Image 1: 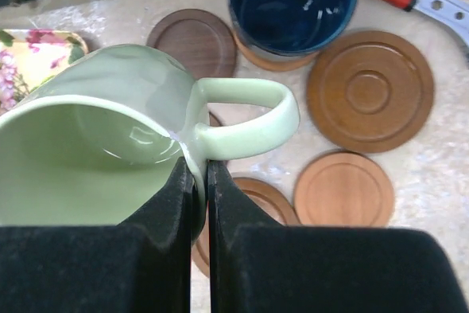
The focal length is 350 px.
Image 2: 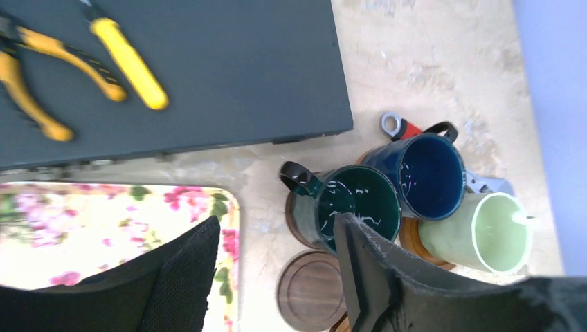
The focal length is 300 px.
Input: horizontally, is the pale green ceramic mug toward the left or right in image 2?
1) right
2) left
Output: 1
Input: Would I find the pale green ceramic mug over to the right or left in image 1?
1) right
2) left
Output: 2
